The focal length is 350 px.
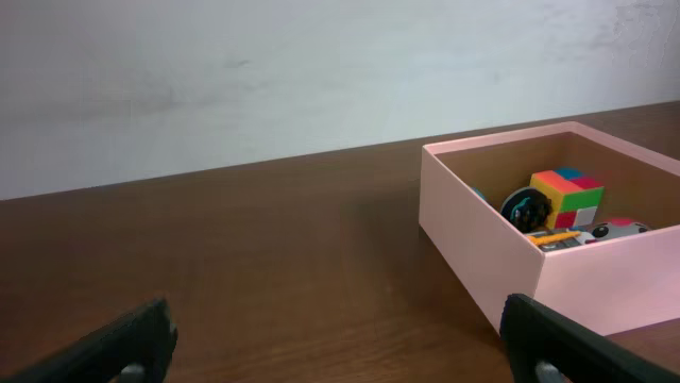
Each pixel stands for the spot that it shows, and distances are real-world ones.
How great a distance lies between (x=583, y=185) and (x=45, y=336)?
21.83 inches

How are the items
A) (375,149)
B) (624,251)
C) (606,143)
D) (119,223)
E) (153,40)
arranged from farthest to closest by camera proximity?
(375,149) → (153,40) → (119,223) → (606,143) → (624,251)

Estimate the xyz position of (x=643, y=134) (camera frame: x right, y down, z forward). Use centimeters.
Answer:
(52.2, -9.9, 58.9)

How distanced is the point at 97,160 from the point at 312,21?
42.1cm

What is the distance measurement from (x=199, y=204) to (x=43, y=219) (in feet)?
0.76

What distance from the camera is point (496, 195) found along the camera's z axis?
41.6 cm

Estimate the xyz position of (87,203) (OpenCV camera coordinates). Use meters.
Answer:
(-0.397, 0.018, 0.535)

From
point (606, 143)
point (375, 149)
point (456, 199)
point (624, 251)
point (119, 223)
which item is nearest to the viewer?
point (624, 251)

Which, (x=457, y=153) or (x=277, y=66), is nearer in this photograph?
(x=457, y=153)

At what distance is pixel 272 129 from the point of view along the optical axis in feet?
1.97

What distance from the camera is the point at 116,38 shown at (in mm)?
495

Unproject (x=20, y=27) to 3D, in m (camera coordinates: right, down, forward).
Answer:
(-0.439, -0.226, 0.470)

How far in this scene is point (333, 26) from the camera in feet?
1.77

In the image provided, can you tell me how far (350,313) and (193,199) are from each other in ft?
1.07

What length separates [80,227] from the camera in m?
0.48

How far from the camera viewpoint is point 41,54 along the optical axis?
488mm

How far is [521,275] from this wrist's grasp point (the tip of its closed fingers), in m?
0.19

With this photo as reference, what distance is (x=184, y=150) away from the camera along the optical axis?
1.935 ft

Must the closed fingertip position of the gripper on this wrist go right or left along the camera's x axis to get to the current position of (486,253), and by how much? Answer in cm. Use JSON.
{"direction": "right", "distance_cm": 11.7}

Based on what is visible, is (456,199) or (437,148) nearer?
(456,199)

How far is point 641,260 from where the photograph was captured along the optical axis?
22.7cm

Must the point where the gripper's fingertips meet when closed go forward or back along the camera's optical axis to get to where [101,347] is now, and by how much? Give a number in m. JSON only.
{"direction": "back", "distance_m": 0.028}

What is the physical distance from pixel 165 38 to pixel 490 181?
496 millimetres

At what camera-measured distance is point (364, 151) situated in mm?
623

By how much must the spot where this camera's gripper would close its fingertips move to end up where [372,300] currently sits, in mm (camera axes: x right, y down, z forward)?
(30, 68, 227)

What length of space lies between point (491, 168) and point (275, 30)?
376 millimetres
